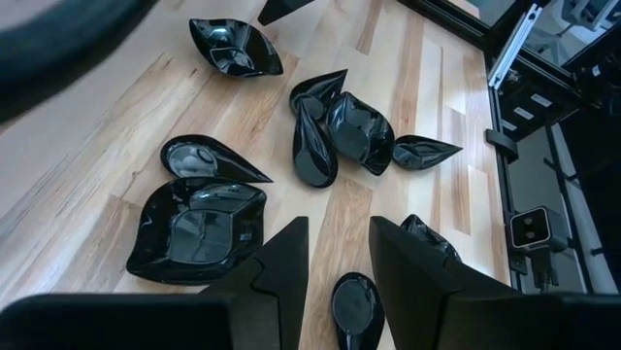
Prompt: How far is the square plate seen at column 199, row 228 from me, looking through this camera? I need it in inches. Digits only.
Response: 9

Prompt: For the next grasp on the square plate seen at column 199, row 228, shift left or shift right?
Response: left

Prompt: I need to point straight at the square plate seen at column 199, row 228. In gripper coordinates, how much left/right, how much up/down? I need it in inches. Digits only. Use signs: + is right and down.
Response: -4, 2

